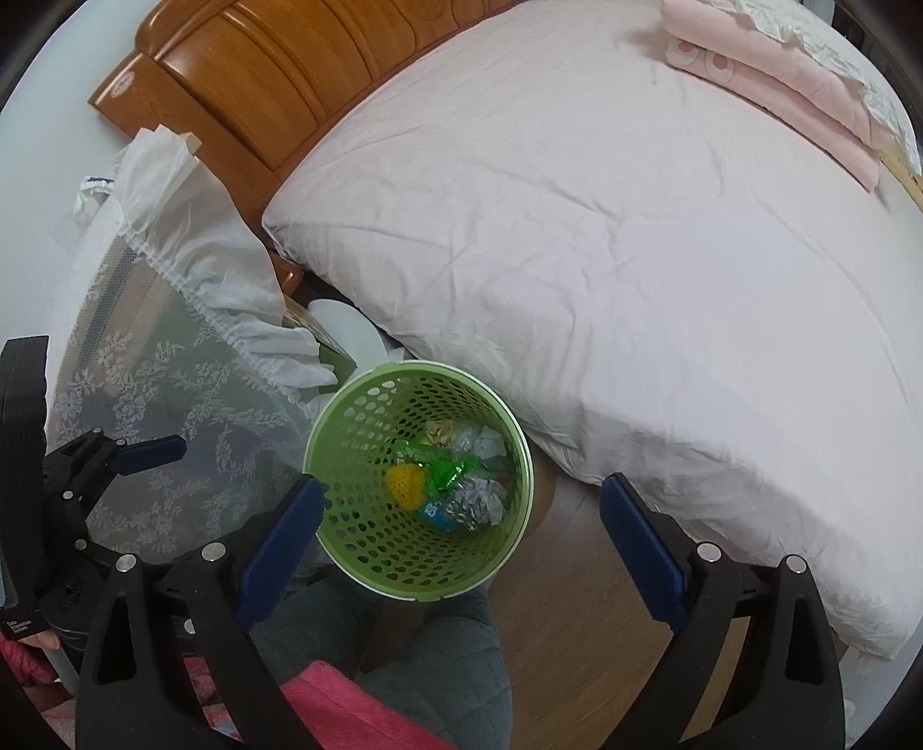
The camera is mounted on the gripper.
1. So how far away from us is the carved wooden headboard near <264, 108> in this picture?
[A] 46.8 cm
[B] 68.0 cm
A
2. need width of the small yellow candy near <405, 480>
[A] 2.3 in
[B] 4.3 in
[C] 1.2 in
A
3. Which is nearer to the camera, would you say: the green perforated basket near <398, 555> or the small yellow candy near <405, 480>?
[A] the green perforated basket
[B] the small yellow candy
A
